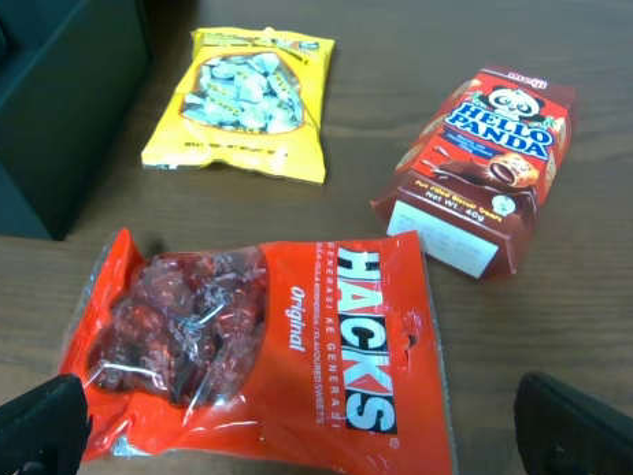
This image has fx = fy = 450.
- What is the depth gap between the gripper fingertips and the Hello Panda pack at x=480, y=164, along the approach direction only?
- About 0.159 meters along the axis.
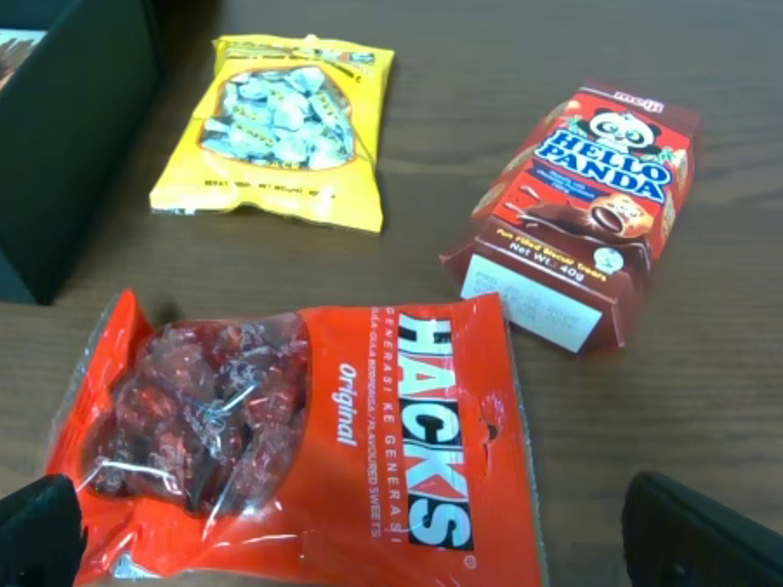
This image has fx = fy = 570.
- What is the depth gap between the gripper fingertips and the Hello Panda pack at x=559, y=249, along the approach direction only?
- About 0.139 meters along the axis.
